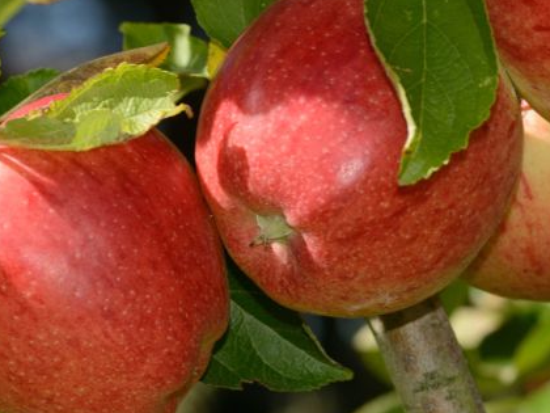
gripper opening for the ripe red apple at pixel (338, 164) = 74 mm
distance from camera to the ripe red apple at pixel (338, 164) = 469 mm
